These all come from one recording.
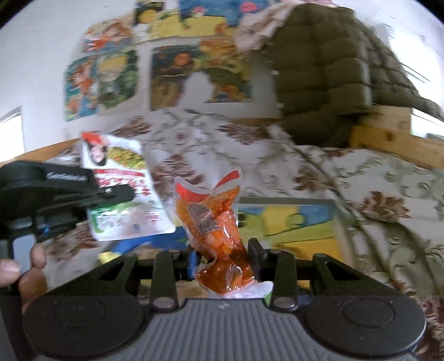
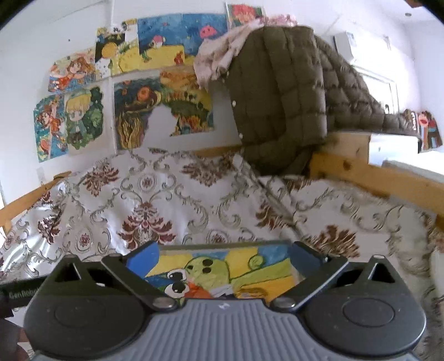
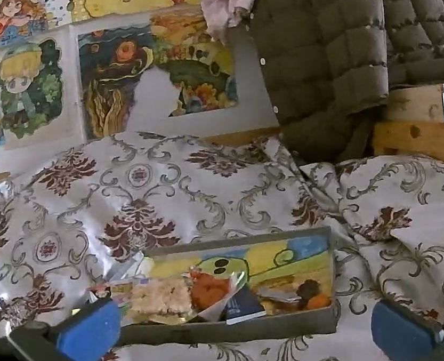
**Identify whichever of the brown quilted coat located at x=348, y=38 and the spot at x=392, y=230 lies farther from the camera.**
The brown quilted coat located at x=348, y=38

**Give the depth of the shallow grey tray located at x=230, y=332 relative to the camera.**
427 millimetres

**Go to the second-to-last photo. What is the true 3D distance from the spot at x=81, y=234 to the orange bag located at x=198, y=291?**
400 millimetres

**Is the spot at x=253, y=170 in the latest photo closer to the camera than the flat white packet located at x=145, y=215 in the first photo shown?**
Nope

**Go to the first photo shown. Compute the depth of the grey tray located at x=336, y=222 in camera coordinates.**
331 millimetres

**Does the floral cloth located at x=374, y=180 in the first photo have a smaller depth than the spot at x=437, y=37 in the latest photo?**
Yep

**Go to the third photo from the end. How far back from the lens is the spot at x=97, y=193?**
149 millimetres

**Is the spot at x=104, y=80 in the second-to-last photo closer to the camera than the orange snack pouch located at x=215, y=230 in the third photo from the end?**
Nope

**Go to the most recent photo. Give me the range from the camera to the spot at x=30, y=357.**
69 millimetres

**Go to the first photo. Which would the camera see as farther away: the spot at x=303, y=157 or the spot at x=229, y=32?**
The spot at x=229, y=32

